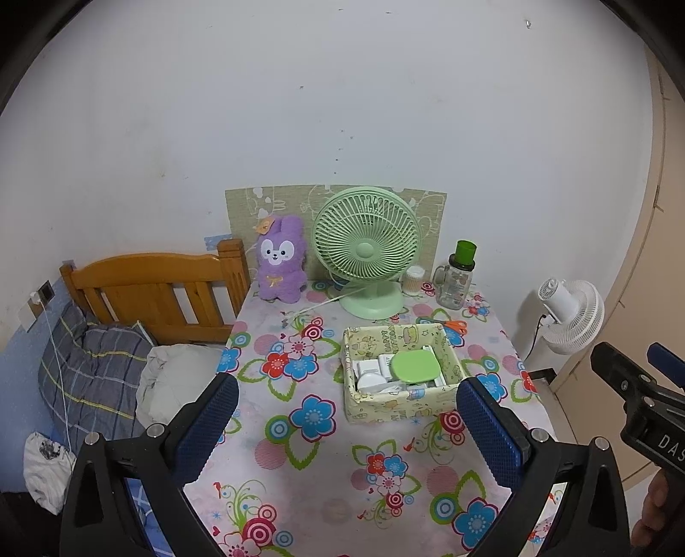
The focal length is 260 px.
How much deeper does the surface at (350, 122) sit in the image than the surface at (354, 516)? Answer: 22.4 cm
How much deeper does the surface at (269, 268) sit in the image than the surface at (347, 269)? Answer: 10.6 cm
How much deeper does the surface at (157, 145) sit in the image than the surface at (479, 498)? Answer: 18.9 cm
